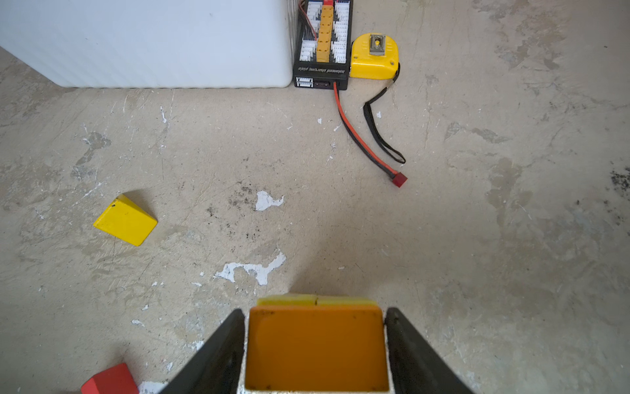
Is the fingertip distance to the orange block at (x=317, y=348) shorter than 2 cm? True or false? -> true
